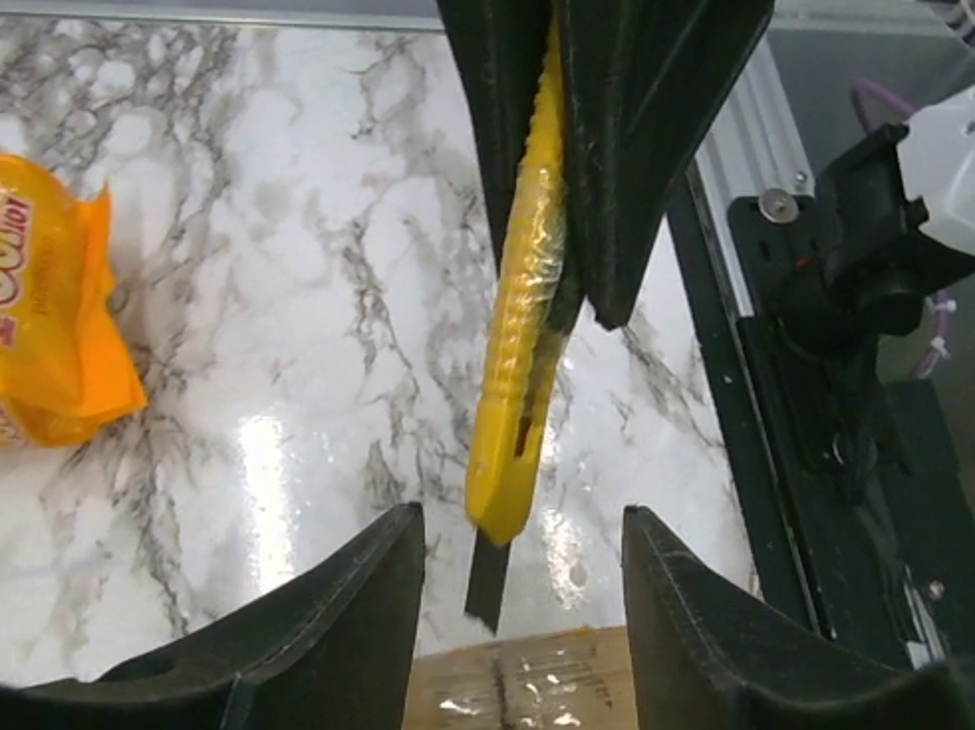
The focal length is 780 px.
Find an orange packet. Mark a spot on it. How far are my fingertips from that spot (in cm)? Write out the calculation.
Where the fingertips would meet: at (520, 524), depth ≈ 14.9 cm
Orange packet: at (20, 356), depth ≈ 34.0 cm
Forward = object depth − fingertip depth = 34.0 − 14.9 = 19.1 cm
Right of the fingertips ≈ -22.9 cm
Down from the fingertips ≈ -5.0 cm
Distance = √(forward² + right² + down²) = √(19.1² + (-22.9)² + (-5.0)²) = 30.2 cm
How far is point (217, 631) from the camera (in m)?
0.088
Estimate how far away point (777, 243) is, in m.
0.535
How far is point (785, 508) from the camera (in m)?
0.484
